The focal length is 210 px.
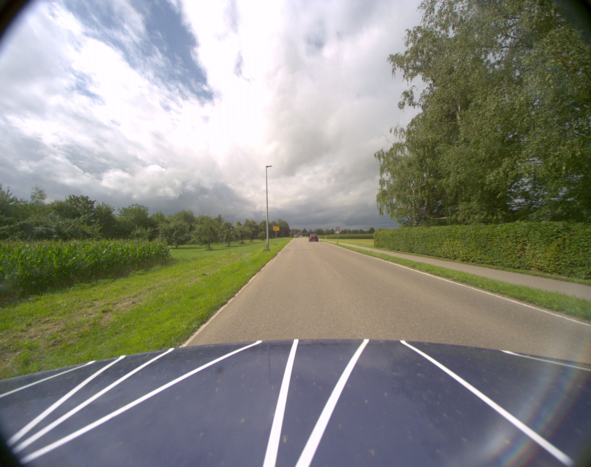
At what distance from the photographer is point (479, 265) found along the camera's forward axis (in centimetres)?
1197

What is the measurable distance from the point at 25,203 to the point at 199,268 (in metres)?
49.8

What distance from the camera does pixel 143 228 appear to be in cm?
4635

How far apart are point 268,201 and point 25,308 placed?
1564cm

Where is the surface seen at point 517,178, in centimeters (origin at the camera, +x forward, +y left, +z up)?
(1121, -1192, 311)

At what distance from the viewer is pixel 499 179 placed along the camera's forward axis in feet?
34.1

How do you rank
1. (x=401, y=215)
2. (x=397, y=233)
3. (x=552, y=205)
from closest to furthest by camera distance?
1. (x=552, y=205)
2. (x=397, y=233)
3. (x=401, y=215)

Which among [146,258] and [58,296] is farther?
[146,258]

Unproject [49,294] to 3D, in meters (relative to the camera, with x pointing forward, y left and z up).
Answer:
(7.07, 8.44, -2.01)

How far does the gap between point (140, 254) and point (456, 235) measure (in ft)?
64.7

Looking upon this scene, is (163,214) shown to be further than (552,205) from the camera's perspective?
Yes

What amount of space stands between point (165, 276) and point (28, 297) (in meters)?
4.03

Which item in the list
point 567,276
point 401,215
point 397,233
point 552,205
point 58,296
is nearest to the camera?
point 58,296

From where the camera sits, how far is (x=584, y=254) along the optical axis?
7573mm

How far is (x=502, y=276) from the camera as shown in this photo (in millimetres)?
9089

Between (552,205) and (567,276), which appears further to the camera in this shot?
(552,205)

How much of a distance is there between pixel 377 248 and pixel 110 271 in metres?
25.3

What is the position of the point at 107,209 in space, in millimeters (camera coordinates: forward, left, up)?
(45452, 41490, 5655)

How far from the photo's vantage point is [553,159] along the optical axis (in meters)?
8.00

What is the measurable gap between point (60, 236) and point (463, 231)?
1312 inches

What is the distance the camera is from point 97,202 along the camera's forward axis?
46.3 m

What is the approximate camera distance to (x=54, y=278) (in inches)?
331

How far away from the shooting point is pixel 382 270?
8960mm
